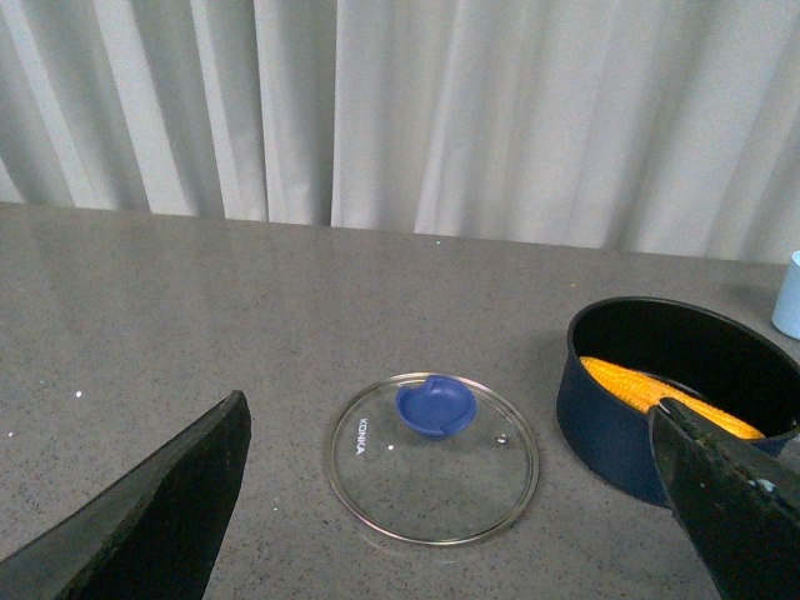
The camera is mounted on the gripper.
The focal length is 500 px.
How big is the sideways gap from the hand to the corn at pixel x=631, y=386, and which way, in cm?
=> right 17.0 cm
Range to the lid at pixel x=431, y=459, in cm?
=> 39.3 cm
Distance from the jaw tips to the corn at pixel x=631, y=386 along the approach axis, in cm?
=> 22.2 cm
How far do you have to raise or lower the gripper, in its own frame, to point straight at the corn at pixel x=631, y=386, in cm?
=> down 17.4 cm
